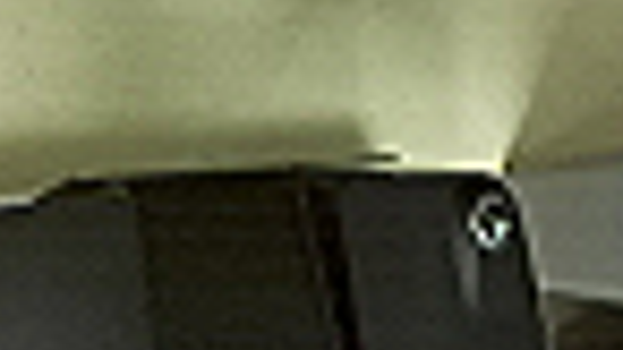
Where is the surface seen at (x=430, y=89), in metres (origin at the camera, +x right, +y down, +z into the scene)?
(0.174, -0.126, 1.150)

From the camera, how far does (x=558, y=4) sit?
1.307m

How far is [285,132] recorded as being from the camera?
40.02 inches

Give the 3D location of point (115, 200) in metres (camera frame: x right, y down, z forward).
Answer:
(-0.153, 0.020, 0.594)

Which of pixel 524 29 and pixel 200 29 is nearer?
pixel 200 29

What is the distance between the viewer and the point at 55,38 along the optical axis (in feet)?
2.877

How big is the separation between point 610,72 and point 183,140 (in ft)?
2.602

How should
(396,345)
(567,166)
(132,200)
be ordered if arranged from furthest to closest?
(567,166) > (396,345) > (132,200)

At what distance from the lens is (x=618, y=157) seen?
1036 mm

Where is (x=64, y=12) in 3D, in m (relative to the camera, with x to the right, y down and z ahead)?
(-0.289, -0.190, 0.884)

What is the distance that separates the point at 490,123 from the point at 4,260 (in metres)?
0.831

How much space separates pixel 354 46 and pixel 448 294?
1.493 ft

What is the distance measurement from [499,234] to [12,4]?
0.587 m

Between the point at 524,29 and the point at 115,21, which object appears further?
the point at 524,29

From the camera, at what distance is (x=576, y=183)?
1087 millimetres

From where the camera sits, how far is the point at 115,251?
587mm

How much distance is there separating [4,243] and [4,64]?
363 mm

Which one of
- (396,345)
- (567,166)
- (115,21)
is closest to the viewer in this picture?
(396,345)

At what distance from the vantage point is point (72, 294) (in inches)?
22.28

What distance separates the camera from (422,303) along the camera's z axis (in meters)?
0.731

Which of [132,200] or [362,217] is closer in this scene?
[132,200]

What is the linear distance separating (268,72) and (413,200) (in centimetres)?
34.7

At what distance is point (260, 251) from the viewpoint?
69.3cm
